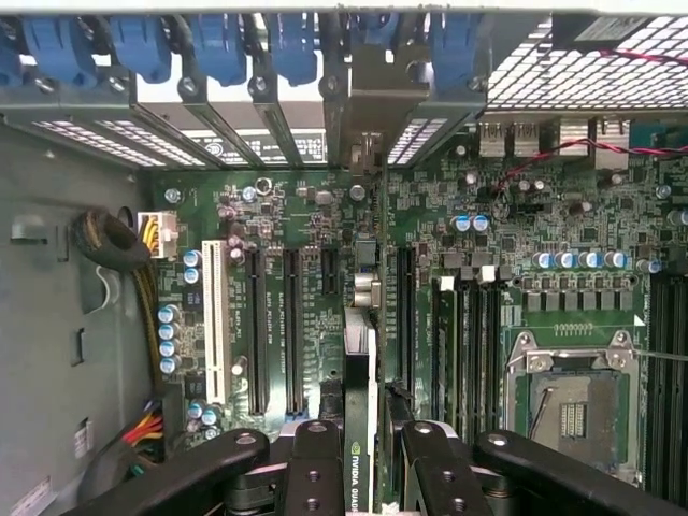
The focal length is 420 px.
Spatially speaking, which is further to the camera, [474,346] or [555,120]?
[474,346]

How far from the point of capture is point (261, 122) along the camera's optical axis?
145 millimetres

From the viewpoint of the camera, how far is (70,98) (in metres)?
0.119

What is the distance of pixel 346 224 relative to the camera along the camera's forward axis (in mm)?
231

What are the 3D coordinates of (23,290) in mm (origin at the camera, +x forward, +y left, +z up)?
(143, 109, -9)

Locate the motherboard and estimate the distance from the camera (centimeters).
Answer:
(290,204), 23.0 centimeters

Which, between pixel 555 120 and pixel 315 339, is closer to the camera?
pixel 555 120

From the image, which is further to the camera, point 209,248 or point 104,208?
point 209,248

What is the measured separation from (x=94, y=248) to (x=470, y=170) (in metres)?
0.184

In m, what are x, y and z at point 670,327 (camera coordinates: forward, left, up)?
(0.236, -0.185, -0.036)

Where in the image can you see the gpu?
[359,472]

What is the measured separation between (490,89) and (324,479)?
15.2cm

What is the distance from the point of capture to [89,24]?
11.0cm

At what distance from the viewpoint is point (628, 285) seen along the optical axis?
0.235 m

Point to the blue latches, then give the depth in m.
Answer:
[215, 49], 0.106 m

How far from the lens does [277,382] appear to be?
9.18 inches

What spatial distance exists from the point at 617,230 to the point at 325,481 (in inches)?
8.91

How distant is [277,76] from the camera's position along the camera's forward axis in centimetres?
11.8

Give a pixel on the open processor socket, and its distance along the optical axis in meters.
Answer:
[569,397], 0.237 meters

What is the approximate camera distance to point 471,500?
0.075 metres

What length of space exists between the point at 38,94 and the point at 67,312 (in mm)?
86
